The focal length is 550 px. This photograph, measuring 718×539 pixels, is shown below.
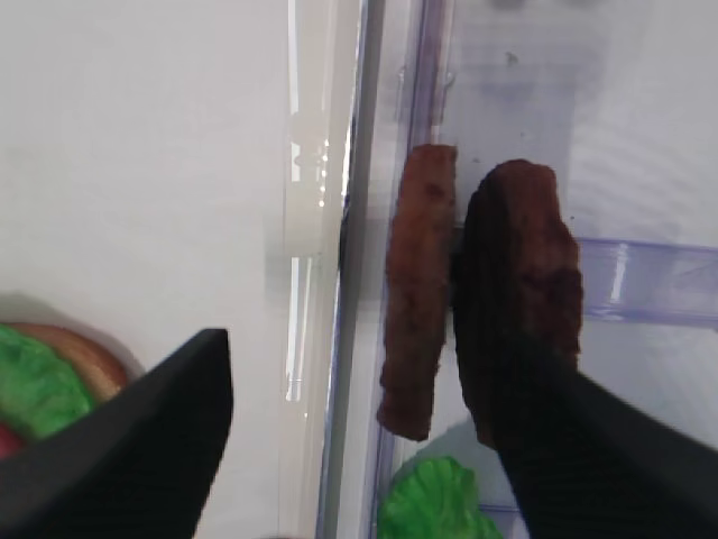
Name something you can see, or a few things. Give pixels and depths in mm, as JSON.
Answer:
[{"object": "outer patty", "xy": [523, 281], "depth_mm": 137}]

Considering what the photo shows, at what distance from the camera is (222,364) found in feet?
0.373

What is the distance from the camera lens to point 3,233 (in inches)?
8.80

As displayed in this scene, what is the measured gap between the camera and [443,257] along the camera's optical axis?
0.141m

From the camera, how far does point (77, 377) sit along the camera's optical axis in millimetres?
212

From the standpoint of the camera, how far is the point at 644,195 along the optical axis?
225mm

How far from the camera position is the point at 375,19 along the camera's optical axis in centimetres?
21.1

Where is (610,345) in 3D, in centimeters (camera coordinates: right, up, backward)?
(10.7, -4.0, -23.8)

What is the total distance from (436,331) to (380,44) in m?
0.125

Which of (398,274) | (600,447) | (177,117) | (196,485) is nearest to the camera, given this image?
(600,447)

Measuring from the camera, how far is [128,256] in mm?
226

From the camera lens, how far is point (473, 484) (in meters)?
0.208

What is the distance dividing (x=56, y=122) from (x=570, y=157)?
20.4 cm

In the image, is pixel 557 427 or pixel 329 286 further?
pixel 329 286

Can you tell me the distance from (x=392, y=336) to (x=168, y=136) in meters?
0.131

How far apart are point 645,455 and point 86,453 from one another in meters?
0.072

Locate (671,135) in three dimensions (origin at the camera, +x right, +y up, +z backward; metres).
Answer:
(0.123, 0.046, -0.220)

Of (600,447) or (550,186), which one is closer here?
(600,447)
